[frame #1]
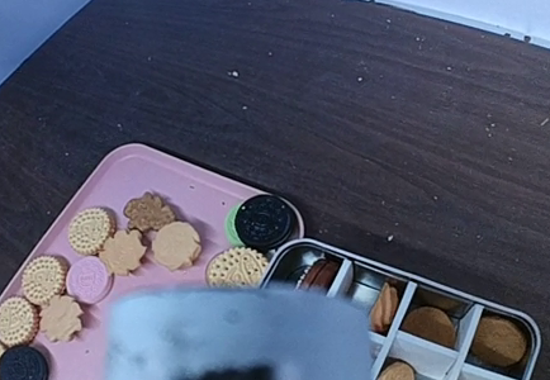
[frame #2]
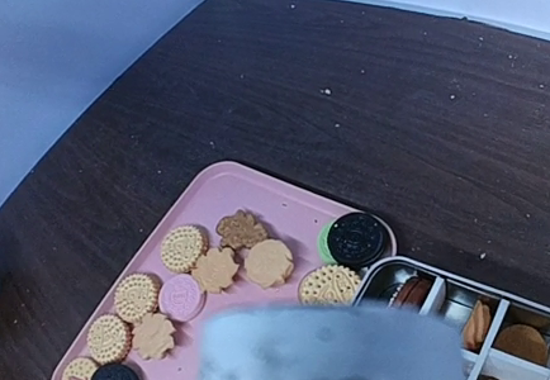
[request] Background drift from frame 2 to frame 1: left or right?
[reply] left
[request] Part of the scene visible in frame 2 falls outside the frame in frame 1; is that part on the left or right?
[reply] left
